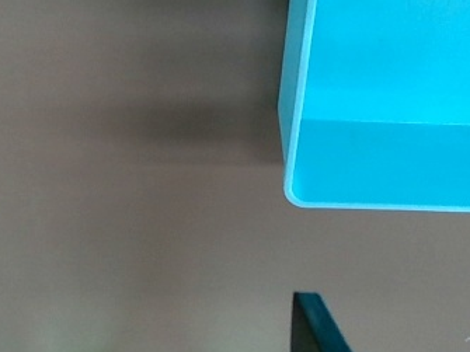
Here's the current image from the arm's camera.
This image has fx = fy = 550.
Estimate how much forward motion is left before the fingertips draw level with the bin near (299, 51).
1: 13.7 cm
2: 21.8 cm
1: 13.7 cm
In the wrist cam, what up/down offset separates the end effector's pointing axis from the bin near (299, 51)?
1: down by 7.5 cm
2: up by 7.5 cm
2: up by 7.5 cm
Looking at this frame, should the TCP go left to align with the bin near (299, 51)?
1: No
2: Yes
1: No
